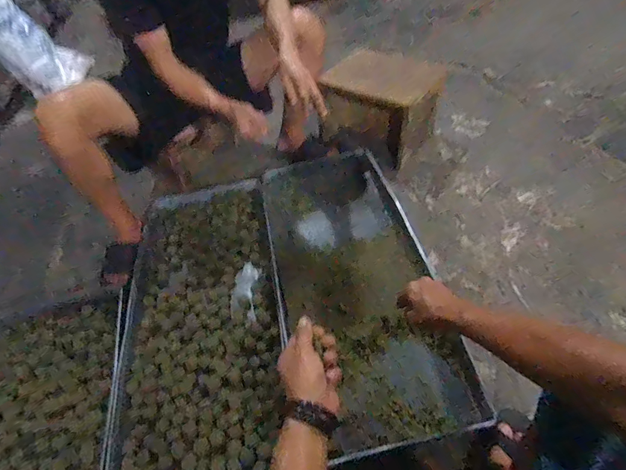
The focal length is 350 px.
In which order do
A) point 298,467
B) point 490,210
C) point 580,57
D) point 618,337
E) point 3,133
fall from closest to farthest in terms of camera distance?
1. point 298,467
2. point 618,337
3. point 490,210
4. point 580,57
5. point 3,133

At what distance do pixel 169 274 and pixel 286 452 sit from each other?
731 millimetres

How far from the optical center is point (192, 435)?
73.3 centimetres

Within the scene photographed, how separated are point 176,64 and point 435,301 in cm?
80.8

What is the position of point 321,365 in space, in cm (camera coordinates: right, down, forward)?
(1.0, 15.0, 41.2)

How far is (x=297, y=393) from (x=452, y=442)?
1.589 ft

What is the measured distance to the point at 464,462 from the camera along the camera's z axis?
67.7 cm

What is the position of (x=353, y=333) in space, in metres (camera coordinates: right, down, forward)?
(0.094, 0.225, 0.816)

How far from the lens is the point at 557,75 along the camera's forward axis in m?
1.261

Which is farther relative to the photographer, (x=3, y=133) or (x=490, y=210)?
(x=3, y=133)

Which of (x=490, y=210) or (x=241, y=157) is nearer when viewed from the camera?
(x=490, y=210)

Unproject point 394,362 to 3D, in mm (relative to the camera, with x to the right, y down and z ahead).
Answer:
(180, 278, 782)

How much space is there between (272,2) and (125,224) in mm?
716

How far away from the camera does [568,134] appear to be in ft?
4.149

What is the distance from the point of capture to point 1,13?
1480mm

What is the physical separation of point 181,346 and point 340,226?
0.530 metres

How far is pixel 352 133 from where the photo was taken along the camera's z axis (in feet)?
3.844

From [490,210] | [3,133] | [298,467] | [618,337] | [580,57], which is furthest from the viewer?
[3,133]

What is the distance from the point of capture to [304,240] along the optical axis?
3.326 ft

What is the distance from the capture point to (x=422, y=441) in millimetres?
709

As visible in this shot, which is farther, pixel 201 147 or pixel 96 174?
pixel 201 147

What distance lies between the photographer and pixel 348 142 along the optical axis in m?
1.177

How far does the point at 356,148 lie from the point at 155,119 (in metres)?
0.656
